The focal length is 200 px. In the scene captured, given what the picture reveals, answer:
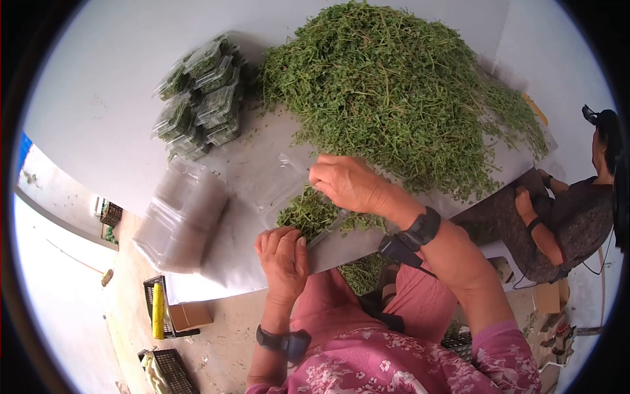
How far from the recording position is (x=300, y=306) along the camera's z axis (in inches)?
19.91

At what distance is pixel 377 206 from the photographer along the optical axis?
0.266m

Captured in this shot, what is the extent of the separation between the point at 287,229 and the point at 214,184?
192 millimetres

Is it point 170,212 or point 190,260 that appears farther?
point 190,260

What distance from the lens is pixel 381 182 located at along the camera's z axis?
0.271 metres

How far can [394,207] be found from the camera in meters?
0.259

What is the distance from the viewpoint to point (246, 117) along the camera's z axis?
574 millimetres

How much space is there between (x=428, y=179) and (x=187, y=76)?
715mm

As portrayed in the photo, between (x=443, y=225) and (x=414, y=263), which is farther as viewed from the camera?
(x=414, y=263)

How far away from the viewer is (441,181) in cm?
38.3

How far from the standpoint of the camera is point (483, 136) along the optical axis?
1.399 feet

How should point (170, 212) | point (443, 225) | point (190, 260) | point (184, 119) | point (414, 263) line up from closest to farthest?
point (443, 225), point (414, 263), point (170, 212), point (190, 260), point (184, 119)

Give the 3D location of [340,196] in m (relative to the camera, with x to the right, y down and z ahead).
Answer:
(0.025, -0.009, 0.285)

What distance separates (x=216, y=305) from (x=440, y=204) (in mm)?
1414

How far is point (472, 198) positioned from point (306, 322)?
0.491 m

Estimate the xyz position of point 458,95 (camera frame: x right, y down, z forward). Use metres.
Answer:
(0.406, -0.321, 0.436)

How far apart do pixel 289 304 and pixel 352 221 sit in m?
0.195

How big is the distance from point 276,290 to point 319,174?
0.642 feet

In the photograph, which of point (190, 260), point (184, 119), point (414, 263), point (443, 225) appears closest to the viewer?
point (443, 225)

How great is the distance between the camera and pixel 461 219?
0.768 meters

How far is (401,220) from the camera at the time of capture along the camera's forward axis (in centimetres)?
25.9

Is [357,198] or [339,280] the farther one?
[339,280]

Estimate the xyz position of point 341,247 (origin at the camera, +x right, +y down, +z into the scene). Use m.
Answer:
(0.036, 0.085, 0.380)
